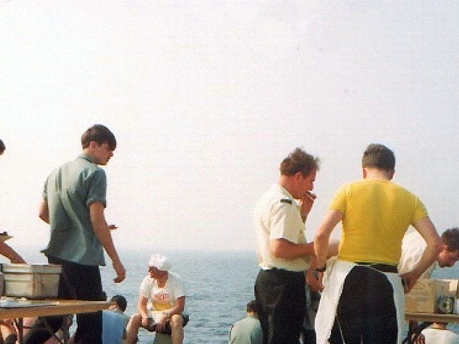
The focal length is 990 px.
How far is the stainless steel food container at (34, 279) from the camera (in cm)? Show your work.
Opposite edges: (0, 271), (61, 271)
Physical span ≈ 30.7 cm
Span in the image = 61 - 0 = 61 px
Depth = focal length × physical span / span in the image = 990 × 30.7 / 61 = 498.2 cm
